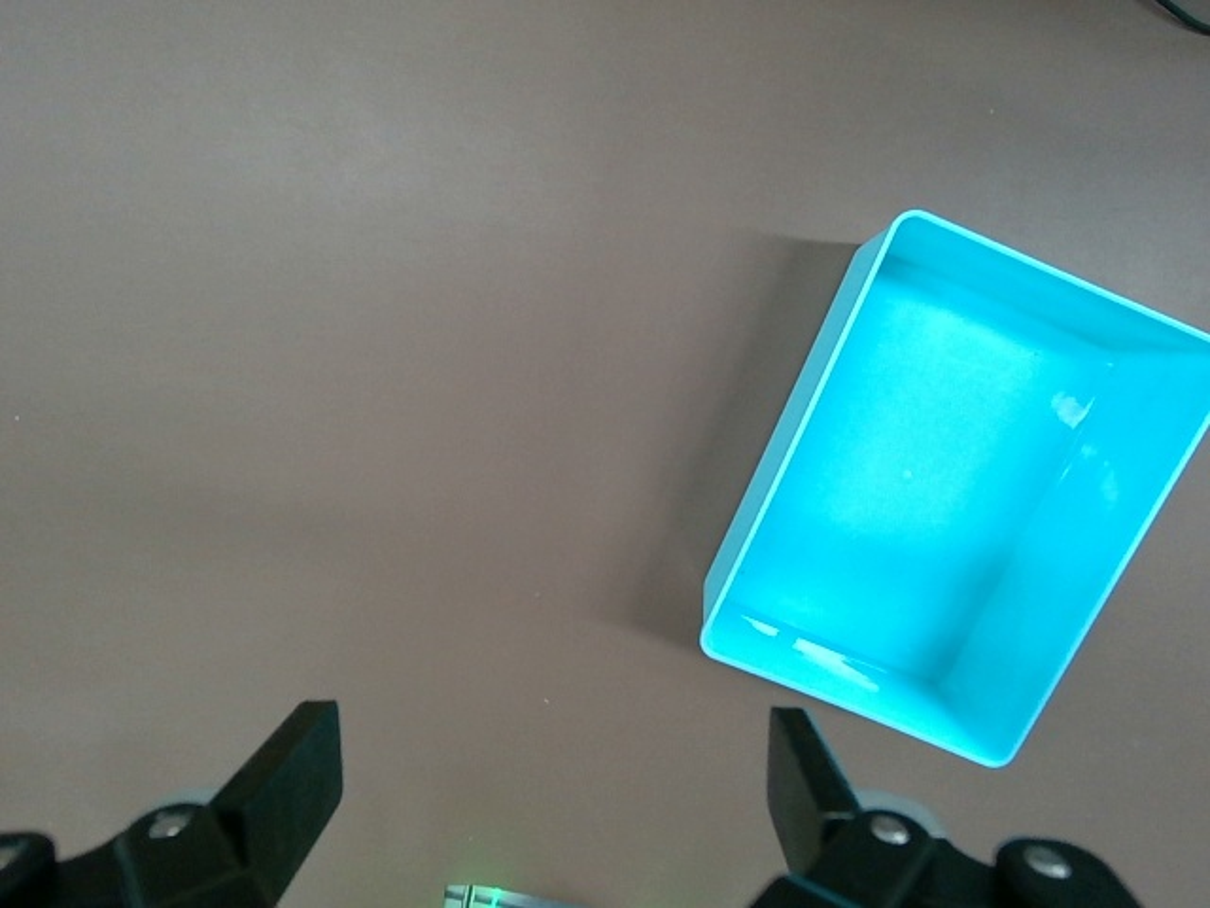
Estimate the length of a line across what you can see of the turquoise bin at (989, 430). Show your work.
True size ≈ 32.4 cm
Opposite edges: (860, 712), (1061, 273)
Size in the image = √((1061 - 860)² + (712 - 273)²) = 483 px
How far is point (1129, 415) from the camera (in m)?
0.527
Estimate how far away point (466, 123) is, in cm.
54.2
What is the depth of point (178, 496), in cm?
60.4
